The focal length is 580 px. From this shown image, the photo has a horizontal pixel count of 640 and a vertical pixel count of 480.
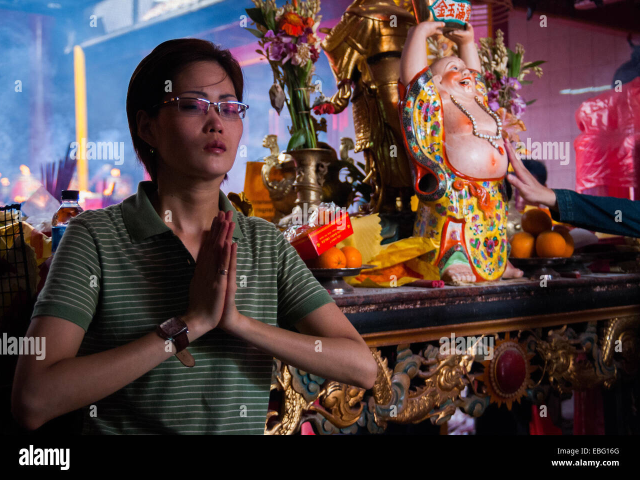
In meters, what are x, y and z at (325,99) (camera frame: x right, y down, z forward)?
(0.02, -0.47, 1.92)

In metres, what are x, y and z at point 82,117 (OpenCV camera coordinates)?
(-1.79, -0.92, 4.33)

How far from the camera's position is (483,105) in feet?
5.66

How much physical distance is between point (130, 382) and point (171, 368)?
0.06 metres

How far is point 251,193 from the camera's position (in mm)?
2029

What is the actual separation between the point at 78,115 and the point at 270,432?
12.6ft

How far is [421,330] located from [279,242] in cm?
59

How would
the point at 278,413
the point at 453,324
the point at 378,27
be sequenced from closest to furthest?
the point at 278,413
the point at 453,324
the point at 378,27

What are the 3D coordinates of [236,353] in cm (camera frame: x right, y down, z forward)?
(-13, 18, 92)

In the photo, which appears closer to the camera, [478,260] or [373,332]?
[373,332]

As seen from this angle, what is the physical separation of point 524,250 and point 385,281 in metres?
0.58

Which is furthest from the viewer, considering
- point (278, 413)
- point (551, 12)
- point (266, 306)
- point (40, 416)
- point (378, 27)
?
point (551, 12)

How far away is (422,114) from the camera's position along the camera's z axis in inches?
63.6

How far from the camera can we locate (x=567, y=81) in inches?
155

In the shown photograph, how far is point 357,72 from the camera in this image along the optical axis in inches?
78.1

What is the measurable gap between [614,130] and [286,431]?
11.5 feet

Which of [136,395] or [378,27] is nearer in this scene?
[136,395]

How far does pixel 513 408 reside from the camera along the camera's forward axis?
241 centimetres

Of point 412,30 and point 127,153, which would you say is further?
point 127,153

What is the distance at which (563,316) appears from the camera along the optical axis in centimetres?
178

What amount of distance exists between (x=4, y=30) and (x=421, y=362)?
14.2 ft

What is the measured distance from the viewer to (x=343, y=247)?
1480mm

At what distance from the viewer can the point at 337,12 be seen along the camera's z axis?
12.6 feet
